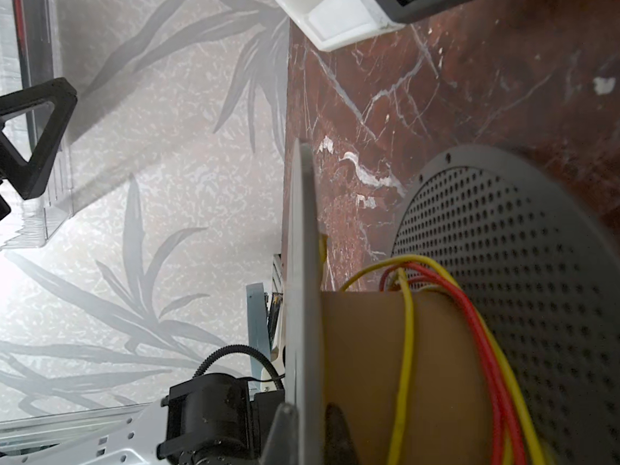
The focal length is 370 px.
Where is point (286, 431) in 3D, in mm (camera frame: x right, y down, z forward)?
(-5, 40, 83)

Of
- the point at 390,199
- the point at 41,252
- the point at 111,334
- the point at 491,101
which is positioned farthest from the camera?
the point at 111,334

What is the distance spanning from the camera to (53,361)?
2.203 feet

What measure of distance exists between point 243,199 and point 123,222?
20.5cm

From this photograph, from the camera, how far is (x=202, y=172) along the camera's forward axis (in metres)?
0.624

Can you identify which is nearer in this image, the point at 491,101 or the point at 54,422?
the point at 491,101

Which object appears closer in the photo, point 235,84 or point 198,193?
point 235,84

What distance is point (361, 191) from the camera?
28.4 centimetres

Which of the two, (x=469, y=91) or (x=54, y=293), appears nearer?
(x=469, y=91)

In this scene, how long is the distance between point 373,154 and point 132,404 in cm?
72.5

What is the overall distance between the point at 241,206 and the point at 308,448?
0.607 m

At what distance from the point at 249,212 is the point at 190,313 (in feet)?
0.710

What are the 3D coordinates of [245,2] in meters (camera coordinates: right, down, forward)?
(-0.102, -0.335, 0.550)

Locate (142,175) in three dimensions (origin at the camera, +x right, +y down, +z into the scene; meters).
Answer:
(-0.279, -0.089, 0.602)

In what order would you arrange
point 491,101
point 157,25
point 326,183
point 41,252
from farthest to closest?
point 41,252 > point 157,25 > point 326,183 > point 491,101

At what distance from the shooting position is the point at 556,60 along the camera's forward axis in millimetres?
120

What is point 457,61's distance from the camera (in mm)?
167

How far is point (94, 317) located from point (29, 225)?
230mm

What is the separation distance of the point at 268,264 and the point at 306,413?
2.107ft

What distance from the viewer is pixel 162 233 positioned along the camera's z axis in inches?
25.29

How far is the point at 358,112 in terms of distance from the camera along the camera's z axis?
0.284 m

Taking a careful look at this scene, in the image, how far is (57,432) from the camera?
69.5cm

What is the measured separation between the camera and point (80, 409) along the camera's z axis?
71.7 centimetres
